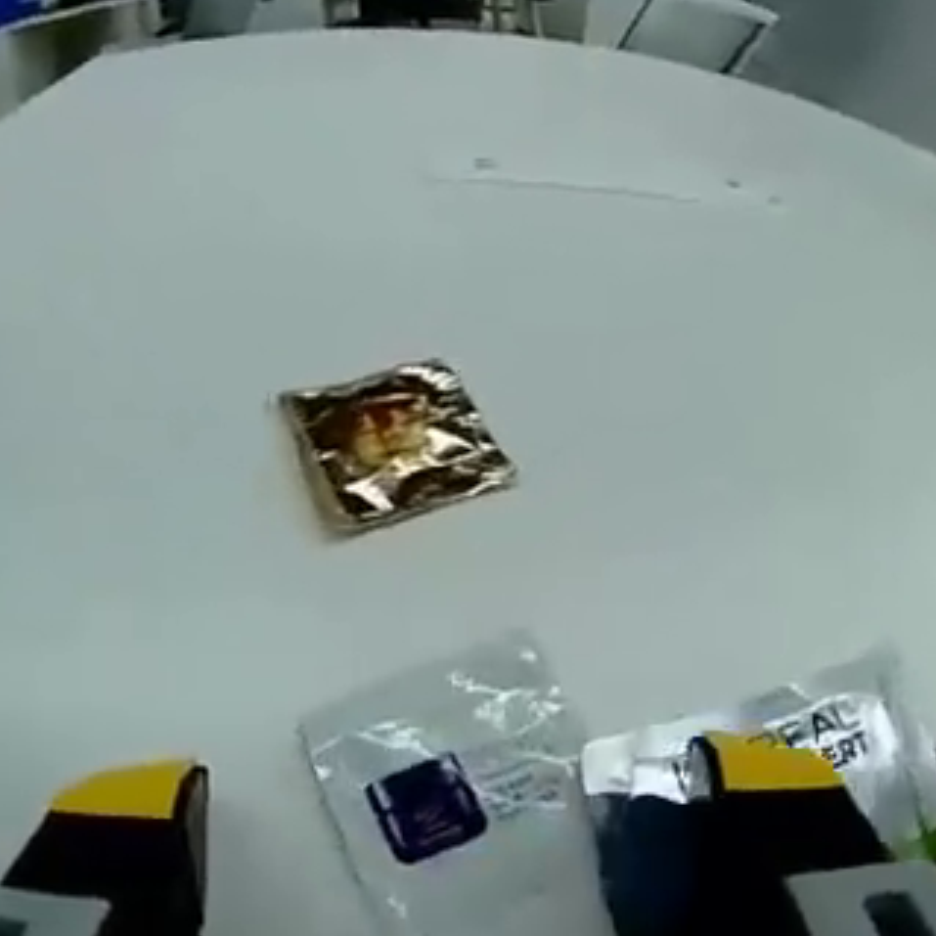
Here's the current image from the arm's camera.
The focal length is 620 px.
the gold foil sachet width, estimated: 6.2 centimetres
est. distance the white round desk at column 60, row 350 to the gold foil sachet at column 397, row 444: 15.4 centimetres
